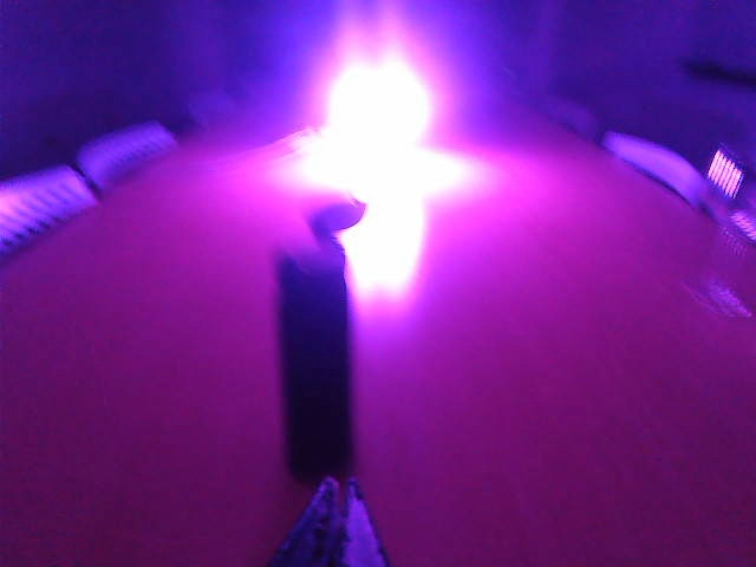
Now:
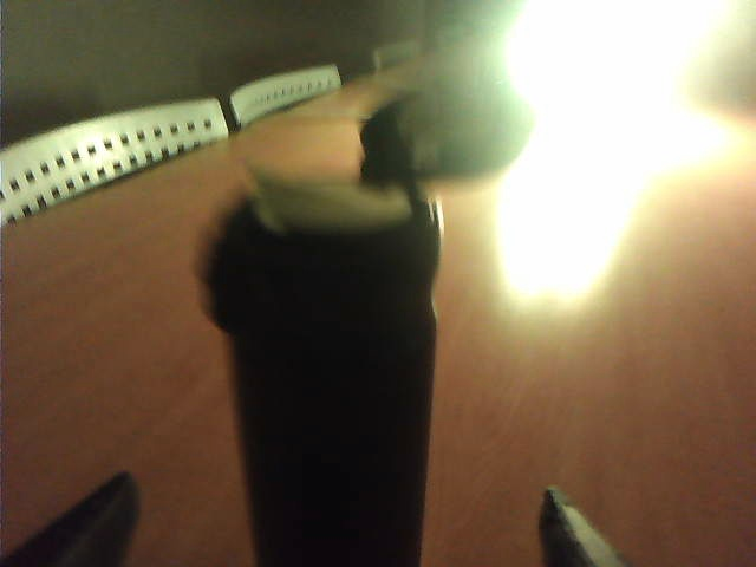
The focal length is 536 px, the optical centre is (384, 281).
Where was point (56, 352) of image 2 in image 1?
[69, 382]
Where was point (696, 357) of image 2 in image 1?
[475, 319]
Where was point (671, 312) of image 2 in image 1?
[461, 298]
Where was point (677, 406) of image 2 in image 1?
[467, 343]
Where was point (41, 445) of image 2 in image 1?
[105, 429]
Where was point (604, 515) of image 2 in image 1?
[437, 394]
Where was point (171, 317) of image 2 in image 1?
[144, 348]
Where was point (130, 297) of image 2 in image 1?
[101, 340]
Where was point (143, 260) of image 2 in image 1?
[92, 315]
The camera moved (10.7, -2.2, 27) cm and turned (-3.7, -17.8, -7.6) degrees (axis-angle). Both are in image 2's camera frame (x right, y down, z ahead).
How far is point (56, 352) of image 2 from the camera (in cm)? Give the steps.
Same point in image 1: (69, 382)
Lens distortion: small
Corrected for the turn = (69, 382) rotated by (3.7, 17.8, 7.6) degrees = (258, 310)
Shift in x = 258 - 56 = 202 px
Pixels from centre = 258 - 384 = -126 px
Depth = (focal length * move right - pixels from centre * move ahead) / shift = (536 * 10.7 - (-126) * 27) / 202 = (5735.2 - (-3402)) / 202 = 9137.2 / 202 = 45.2 cm
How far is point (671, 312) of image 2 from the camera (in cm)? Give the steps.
Same point in image 1: (461, 298)
Lens distortion: small
Corrected for the turn = (461, 298) rotated by (3.7, 17.8, 7.6) degrees = (644, 286)
Shift in x = 644 - 671 = -27 px
Pixels from centre = 644 - 384 = 260 px
Depth = (focal length * move right - pixels from centre * move ahead) / shift = (536 * 10.7 - 260 * 27) / (-27) = (5735.2 - 7020) / (-27) = -1284.8 / (-27) = 47.6 cm
